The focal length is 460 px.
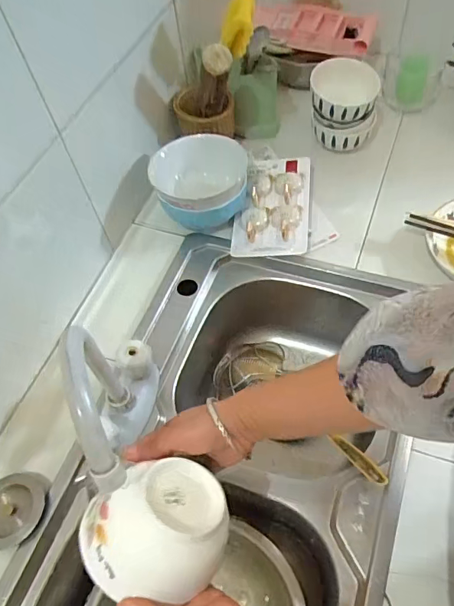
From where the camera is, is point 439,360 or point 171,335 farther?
point 171,335

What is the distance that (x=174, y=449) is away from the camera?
0.412m

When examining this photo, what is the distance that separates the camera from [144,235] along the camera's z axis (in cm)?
77.1

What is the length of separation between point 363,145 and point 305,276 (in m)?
0.290

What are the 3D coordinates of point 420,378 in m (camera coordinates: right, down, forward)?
(0.136, 0.053, 0.303)

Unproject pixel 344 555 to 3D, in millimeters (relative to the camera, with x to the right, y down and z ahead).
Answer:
(135, 292, 484)

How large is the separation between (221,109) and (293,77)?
0.732 feet

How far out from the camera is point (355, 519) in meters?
0.485

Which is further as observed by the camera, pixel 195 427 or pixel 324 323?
pixel 324 323

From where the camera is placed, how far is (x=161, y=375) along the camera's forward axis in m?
0.636

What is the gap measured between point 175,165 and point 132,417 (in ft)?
1.326

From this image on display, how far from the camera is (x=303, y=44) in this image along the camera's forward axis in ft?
3.142

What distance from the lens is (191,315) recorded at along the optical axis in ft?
2.251

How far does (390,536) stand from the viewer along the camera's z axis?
1.543ft

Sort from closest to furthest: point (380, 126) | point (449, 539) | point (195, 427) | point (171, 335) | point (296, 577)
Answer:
point (195, 427) → point (449, 539) → point (296, 577) → point (171, 335) → point (380, 126)

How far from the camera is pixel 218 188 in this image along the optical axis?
78.4cm

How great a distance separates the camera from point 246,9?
73.0 centimetres

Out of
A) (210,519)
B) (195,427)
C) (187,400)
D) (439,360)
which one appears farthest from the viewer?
(187,400)

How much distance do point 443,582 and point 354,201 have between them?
22.39 inches

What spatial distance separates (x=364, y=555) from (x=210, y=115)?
2.306ft

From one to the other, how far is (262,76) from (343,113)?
151 millimetres

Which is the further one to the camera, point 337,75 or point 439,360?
point 337,75

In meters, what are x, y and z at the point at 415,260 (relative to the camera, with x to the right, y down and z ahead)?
(0.298, -0.065, 0.707)
